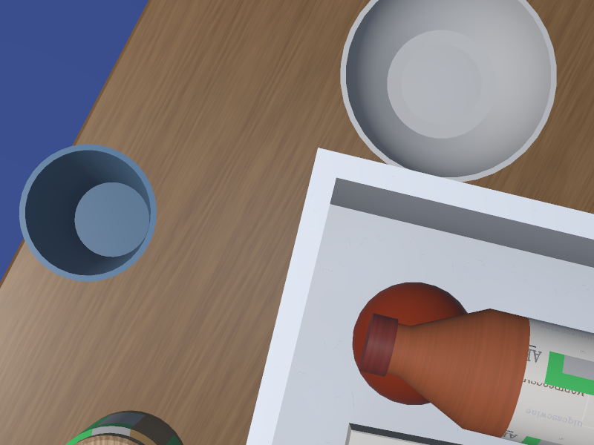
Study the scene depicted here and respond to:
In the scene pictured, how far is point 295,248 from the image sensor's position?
1.917ft

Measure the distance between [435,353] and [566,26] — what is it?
228 millimetres

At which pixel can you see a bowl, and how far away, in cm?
(448, 83), 80.3 cm

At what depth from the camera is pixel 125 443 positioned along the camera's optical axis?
0.694m

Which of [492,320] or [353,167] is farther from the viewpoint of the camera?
[492,320]

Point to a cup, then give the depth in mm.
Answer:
(87, 212), 801 mm

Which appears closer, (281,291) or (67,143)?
(281,291)

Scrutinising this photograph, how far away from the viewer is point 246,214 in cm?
80.5

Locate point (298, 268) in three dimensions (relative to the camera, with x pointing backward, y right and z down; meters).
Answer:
(-0.584, 0.000, 0.019)

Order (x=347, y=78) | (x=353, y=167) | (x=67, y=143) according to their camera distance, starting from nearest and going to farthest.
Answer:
(x=353, y=167), (x=347, y=78), (x=67, y=143)

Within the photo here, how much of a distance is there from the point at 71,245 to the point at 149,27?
13.5 cm

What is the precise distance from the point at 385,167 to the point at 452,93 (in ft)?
0.753

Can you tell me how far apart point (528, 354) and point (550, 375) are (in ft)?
0.048

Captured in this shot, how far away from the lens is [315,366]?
799 mm

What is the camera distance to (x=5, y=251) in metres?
1.688

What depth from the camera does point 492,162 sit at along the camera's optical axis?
2.534 ft

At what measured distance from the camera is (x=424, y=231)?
80.1 centimetres

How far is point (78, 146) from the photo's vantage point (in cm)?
71.0

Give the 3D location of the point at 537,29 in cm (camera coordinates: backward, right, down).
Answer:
(-76.9, 13.1, -10.5)
